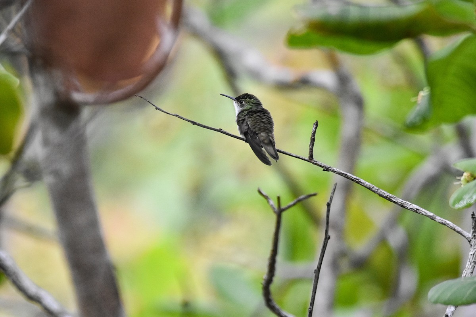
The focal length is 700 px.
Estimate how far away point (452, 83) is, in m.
0.90
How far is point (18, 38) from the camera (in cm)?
92.8
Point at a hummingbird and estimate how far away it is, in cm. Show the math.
Position in the image: (255, 125)
Edges: (240, 95), (270, 164)
Size in pixels = sqrt((270 - 240)^2 + (164 - 95)^2) = 75 px
Actual size ≈ 9.2 cm
Depth = focal length * actual size / size in pixels = 700 * 9.2 / 75 = 85.9 cm
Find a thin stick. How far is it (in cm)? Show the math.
Position in the image: (344, 175)
Edges: (137, 94), (471, 237)
Size in pixels = sqrt((471 - 137)^2 + (237 - 94)^2) = 363 px
Actual size ≈ 35.3 cm
Depth = focal length * actual size / size in pixels = 700 * 35.3 / 363 = 68.1 cm
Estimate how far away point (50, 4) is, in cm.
94.4
